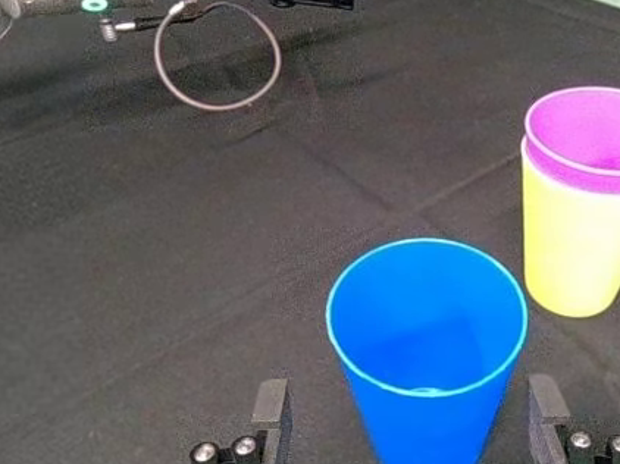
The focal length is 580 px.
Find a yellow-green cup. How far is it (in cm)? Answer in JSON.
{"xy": [584, 251], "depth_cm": 24.5}
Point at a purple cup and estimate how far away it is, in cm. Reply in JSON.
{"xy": [607, 137], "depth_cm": 26.5}
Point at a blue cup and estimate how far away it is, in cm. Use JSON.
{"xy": [426, 351], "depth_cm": 24.0}
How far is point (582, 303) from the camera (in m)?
0.270
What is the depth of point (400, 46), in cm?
51.8
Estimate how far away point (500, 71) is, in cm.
47.2
